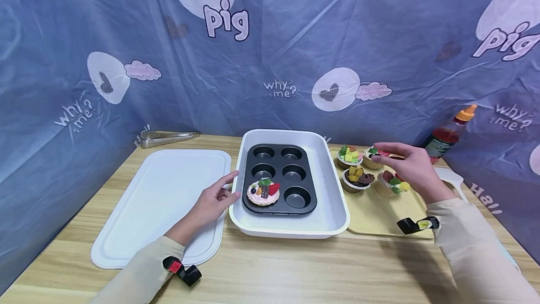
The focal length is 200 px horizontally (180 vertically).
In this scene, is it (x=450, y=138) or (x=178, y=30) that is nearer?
(x=178, y=30)

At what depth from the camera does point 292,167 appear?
1.795 ft

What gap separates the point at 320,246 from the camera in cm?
41.8

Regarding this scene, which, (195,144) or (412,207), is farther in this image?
(195,144)

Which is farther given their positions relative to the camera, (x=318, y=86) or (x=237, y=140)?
(x=237, y=140)

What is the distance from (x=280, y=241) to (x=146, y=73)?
1.881ft

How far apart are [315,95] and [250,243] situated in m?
0.431

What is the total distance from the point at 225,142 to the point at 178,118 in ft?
0.566

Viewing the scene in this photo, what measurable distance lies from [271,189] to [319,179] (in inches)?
6.91

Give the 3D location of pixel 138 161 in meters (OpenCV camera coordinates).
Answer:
(-0.371, 0.029, 0.573)

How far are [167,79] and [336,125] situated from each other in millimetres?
506

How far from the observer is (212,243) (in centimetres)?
40.4

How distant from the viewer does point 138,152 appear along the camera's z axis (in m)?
0.599

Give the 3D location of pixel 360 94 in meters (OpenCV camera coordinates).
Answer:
(0.257, -0.175, 0.530)

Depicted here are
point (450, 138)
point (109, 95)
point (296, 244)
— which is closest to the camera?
point (296, 244)

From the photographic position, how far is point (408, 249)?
1.381ft

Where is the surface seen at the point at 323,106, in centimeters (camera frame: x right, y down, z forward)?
(16.3, -14.2, 54.9)

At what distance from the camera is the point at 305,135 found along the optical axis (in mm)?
614

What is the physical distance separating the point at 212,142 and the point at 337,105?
1.334 feet

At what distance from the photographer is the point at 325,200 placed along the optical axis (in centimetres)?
49.6

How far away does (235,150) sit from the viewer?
24.76 inches

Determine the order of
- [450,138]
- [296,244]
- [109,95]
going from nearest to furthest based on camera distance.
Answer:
[296,244] < [109,95] < [450,138]

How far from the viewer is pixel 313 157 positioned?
0.611 meters
